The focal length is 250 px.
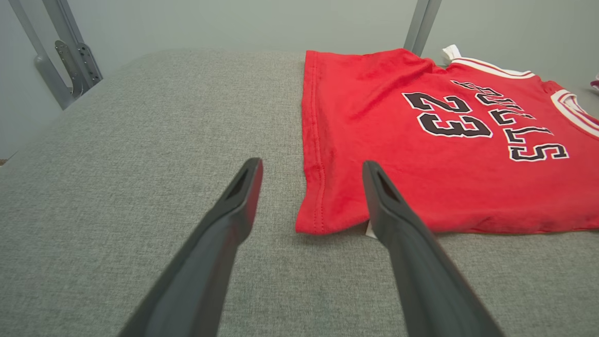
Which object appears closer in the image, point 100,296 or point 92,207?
point 100,296

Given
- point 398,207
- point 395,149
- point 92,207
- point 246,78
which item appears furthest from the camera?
point 246,78

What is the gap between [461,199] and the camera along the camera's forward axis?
0.20 meters

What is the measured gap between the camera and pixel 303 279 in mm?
164

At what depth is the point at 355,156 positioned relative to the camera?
0.21 meters

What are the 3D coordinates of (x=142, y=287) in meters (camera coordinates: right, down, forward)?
(-0.096, 0.073, 0.156)

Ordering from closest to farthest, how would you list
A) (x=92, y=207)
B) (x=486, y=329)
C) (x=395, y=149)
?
(x=486, y=329)
(x=92, y=207)
(x=395, y=149)

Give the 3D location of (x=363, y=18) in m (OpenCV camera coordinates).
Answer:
(0.171, -0.405, 0.648)

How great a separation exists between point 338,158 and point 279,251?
0.09m

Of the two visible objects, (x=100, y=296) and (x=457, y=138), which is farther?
(x=457, y=138)

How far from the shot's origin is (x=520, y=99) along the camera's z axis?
317mm

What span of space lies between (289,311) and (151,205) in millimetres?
126

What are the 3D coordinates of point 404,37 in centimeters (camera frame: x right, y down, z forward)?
(29.9, -37.2, 68.1)

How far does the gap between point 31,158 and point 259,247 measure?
237 mm

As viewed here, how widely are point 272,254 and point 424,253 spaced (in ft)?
0.40

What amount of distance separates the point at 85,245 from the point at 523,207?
323mm

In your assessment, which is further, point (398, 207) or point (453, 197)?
point (453, 197)

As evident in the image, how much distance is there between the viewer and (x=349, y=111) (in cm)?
26.6

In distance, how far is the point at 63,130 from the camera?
25.5 centimetres

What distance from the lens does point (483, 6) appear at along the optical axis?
2.056ft

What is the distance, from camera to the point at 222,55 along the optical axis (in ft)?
1.28

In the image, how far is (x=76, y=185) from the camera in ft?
0.66

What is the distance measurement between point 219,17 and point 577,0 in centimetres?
98.5
